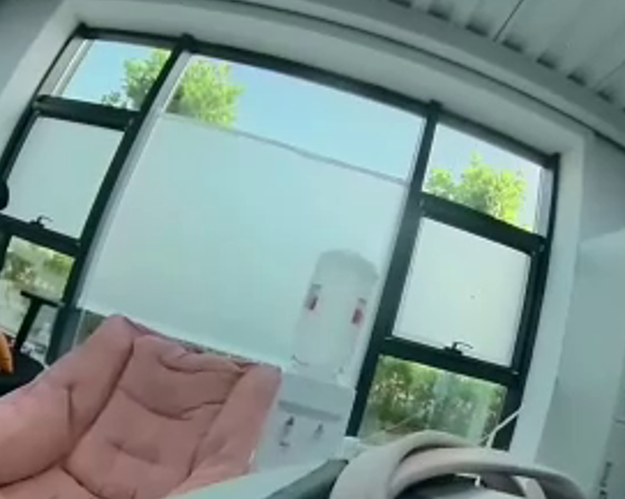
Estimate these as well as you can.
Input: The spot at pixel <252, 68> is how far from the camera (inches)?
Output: 91.9in
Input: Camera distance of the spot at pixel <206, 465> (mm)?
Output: 749mm
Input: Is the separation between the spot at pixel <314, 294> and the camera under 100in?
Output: Yes
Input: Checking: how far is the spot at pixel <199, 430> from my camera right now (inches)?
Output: 37.2in
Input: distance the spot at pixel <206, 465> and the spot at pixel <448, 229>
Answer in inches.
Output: 72.3in
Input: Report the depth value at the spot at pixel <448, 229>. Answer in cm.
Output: 206.4cm
